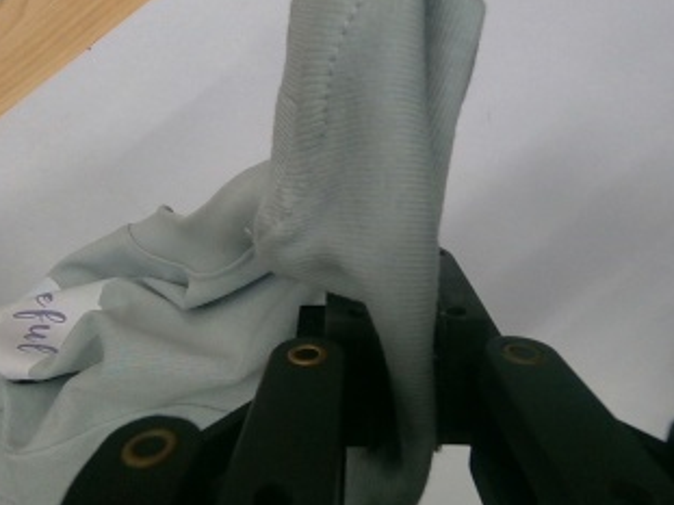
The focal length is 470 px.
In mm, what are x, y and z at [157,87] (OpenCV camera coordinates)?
(-127, -116, 330)

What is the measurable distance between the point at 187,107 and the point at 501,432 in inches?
12.52

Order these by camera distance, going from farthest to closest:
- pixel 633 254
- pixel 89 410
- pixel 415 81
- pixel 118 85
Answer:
1. pixel 118 85
2. pixel 633 254
3. pixel 89 410
4. pixel 415 81

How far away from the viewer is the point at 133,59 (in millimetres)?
333

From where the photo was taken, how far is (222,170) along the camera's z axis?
32.2 cm

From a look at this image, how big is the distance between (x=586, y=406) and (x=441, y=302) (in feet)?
0.10

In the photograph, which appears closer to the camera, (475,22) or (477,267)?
(475,22)

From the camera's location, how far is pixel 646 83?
31.5 centimetres

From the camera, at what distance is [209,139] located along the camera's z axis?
324 millimetres

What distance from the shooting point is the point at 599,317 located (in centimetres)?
29.9

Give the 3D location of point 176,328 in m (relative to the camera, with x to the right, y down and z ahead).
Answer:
(-0.081, 0.039, 0.238)

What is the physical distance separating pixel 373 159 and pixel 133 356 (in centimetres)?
20.2

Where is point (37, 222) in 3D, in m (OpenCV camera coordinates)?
(-0.207, -0.021, 0.323)

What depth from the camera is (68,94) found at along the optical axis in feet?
1.09

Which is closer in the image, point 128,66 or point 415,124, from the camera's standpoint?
point 415,124

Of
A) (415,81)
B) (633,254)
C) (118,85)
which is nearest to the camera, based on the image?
(415,81)

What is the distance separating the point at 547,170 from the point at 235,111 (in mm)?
215

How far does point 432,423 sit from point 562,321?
0.833 ft

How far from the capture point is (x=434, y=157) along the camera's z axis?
0.08m

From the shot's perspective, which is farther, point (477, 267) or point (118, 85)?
point (118, 85)

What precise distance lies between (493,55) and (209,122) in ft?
0.66

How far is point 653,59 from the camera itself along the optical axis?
31.6 cm

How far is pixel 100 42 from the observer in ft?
1.10
